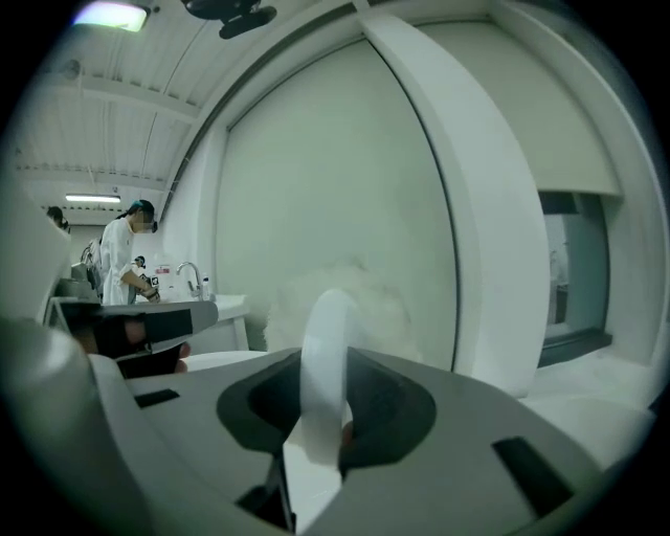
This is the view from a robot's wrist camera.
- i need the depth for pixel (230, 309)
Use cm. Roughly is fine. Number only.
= 61
